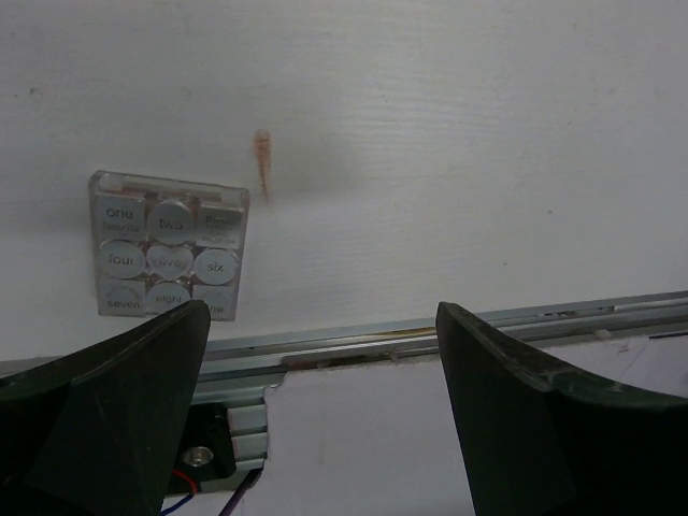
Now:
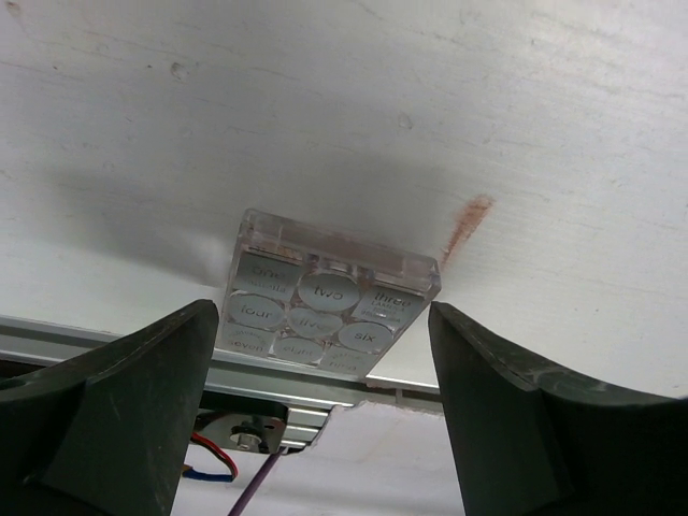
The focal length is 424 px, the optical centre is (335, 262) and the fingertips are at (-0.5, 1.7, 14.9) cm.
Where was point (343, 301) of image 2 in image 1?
[184, 230]
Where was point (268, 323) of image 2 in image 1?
[134, 270]
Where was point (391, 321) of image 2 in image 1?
[228, 244]
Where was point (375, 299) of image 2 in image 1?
[207, 222]
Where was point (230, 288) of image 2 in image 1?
[95, 239]
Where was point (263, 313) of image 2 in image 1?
[128, 259]
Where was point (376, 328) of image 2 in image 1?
[220, 254]
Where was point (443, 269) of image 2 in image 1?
[268, 200]
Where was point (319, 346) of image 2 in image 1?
[185, 289]
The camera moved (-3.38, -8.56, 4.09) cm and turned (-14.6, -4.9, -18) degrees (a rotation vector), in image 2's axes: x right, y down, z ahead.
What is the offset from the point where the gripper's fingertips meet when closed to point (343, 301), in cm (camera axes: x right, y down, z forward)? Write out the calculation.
Match in image 1: (184, 230)
Lens distortion: small
With the camera's turn undone = (184, 230) rotated by (14.6, 4.9, 18) degrees = (250, 78)
Shift in y = 78 - 301 = -223 px
Pixels from centre = 78 - 262 = -184 px
Depth = (focal length * move down - pixels from centre * move ahead) / shift = (424 * (-8.56) - (-184) * 4.09) / (-223) = (-3629.44 - (-752.56)) / (-223) = -2876.88 / (-223) = 12.9 cm
Right of the camera = (x - centre x) * depth / focal length = (343 - 335) * 12.9 / 424 = 0.2 cm
Down from the camera = (y - centre y) * depth / focal length = (301 - 262) * 12.9 / 424 = 1.2 cm
Offset = (right, down, depth) - fingertips = (0.2, 1.2, 12.9) - (-0.5, 1.7, 14.9) = (0.7, -0.5, -2.0) cm
Between the fingers? no
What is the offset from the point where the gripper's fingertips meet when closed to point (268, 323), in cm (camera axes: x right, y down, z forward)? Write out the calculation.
Match in image 1: (134, 270)
Lens distortion: small
With the camera's turn undone = (134, 270) rotated by (14.6, 4.9, 18) degrees = (193, 105)
Shift in y = 105 - 323 = -218 px
Pixels from centre = 105 - 262 = -157 px
Depth = (focal length * move down - pixels from centre * move ahead) / shift = (424 * (-8.56) - (-157) * 4.09) / (-218) = (-3629.44 - (-642.13)) / (-218) = -2987.31 / (-218) = 13.7 cm
Right of the camera = (x - centre x) * depth / focal length = (268 - 335) * 13.7 / 424 = -2.2 cm
Down from the camera = (y - centre y) * depth / focal length = (323 - 262) * 13.7 / 424 = 2.0 cm
Offset = (right, down, depth) - fingertips = (-2.2, 2.0, 13.7) - (-0.5, 1.7, 14.9) = (-1.7, 0.3, -1.2) cm
Between the fingers? yes
